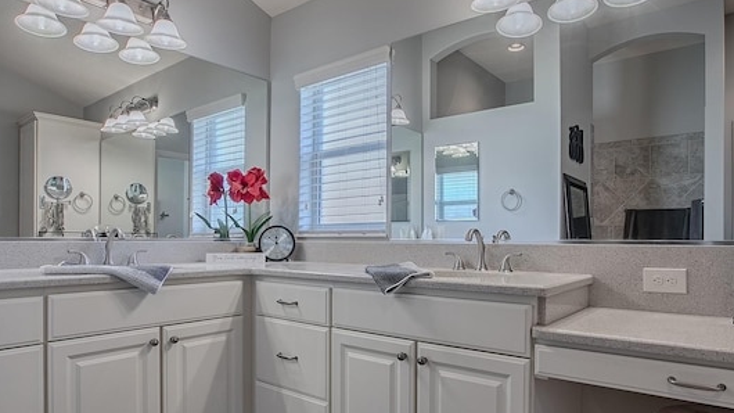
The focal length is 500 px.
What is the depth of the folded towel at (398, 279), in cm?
172.7
